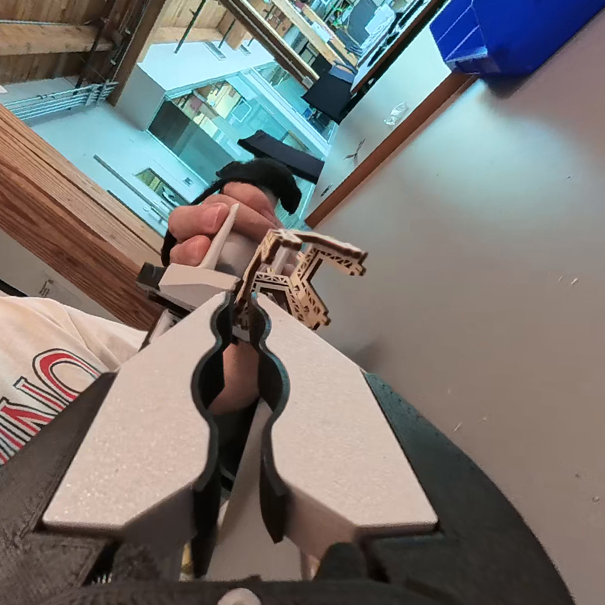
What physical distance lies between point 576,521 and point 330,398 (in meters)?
0.12

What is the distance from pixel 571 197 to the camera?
29.0 cm

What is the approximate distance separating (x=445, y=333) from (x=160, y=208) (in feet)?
15.65

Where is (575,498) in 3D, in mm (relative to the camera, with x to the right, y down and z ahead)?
(95, 71, 157)

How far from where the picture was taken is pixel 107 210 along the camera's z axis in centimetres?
93.6

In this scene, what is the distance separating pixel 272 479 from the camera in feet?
0.23

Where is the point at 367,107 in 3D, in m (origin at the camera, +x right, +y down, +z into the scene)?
(0.182, -0.606, 1.382)

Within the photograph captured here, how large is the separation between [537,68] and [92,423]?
57.6 cm

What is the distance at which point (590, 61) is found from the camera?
413mm

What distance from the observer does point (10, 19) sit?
3482mm

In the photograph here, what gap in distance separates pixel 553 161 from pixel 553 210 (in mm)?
66

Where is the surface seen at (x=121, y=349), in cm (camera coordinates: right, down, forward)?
(-20.4, 5.3, 42.3)

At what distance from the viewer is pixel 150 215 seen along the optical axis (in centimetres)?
435.1

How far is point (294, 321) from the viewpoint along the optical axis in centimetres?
11.5

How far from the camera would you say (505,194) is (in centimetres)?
35.6

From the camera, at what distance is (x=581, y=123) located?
0.35 metres
